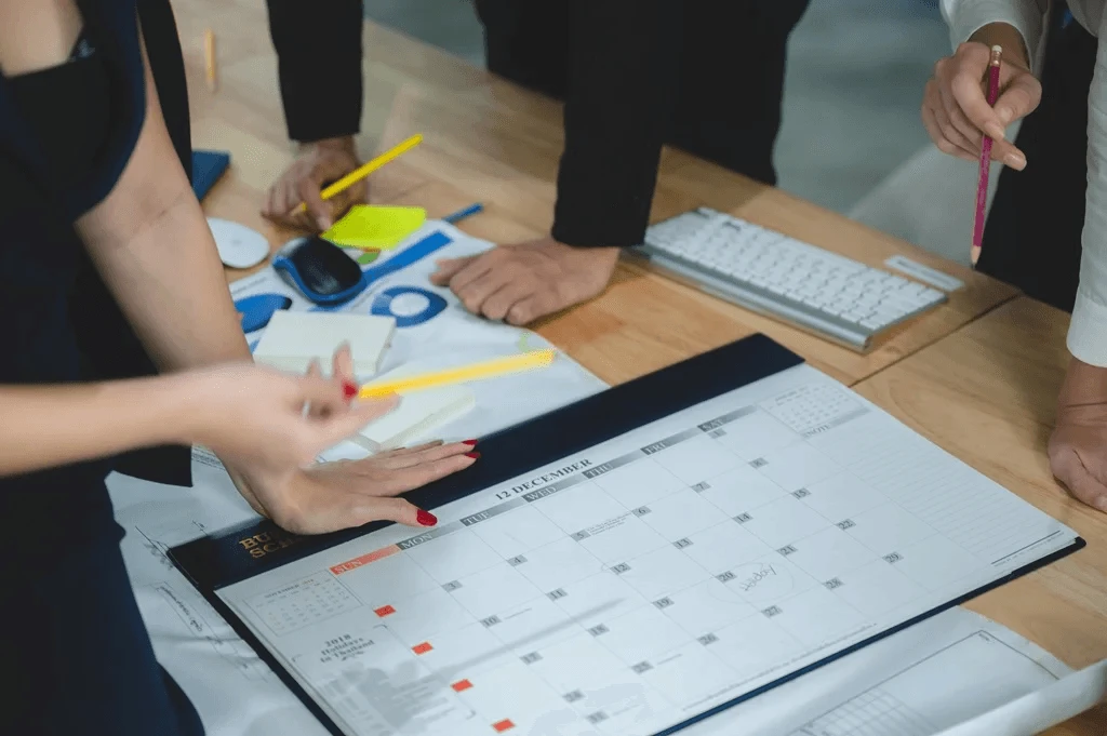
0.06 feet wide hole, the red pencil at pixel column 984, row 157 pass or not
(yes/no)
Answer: yes
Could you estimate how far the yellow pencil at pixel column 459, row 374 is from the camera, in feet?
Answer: 3.9
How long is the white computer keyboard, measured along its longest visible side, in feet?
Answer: 0.8
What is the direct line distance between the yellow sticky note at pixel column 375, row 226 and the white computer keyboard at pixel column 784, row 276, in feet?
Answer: 1.2
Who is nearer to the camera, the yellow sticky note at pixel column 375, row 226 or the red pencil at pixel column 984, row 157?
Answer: red pencil
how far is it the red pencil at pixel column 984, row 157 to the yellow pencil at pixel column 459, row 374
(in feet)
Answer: 1.3
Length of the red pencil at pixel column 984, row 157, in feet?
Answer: 0.5
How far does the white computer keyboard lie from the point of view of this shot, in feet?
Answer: 4.7
